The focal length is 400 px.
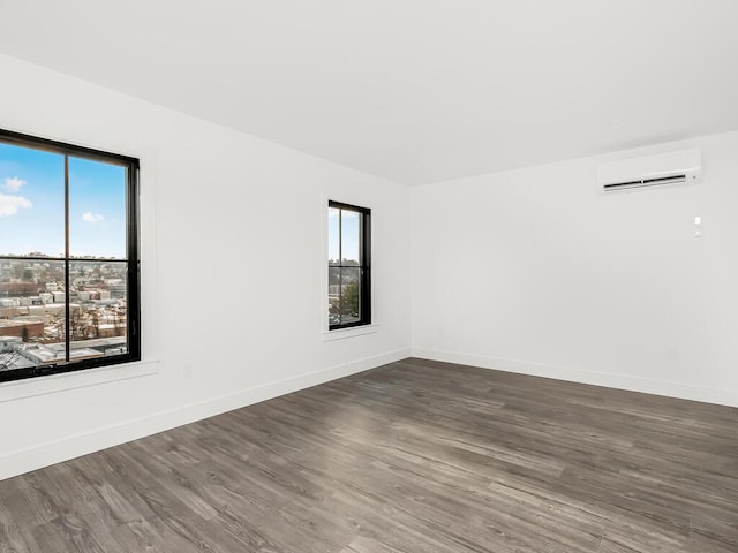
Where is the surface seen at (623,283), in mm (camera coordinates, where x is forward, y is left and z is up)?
(4352, -2796, -82)

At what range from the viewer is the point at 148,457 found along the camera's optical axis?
2.70 meters

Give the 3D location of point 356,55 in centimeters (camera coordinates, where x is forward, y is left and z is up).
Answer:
(248, 8, 138)

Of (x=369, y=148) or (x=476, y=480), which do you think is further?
(x=369, y=148)

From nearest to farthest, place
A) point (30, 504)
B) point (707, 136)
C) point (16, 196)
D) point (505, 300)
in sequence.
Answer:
point (30, 504) < point (16, 196) < point (707, 136) < point (505, 300)

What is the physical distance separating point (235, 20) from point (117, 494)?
2737mm

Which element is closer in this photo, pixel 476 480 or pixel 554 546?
pixel 554 546

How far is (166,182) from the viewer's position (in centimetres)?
323

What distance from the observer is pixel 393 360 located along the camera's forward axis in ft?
18.8

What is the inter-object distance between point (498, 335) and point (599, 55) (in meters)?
3.51

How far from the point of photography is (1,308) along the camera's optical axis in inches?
99.0

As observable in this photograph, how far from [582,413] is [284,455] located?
2674 millimetres

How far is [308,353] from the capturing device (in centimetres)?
445

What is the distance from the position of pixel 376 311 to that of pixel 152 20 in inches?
159

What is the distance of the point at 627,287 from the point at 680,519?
9.31 ft

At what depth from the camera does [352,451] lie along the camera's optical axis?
2.83m

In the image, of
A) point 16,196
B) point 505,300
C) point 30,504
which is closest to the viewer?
point 30,504

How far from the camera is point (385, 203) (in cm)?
562

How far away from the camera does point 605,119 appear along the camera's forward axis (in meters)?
3.50

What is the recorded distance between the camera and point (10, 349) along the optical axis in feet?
8.40

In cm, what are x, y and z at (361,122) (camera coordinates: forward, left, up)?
(354, 7, 138)

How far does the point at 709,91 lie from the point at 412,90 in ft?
7.36

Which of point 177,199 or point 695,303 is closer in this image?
point 177,199
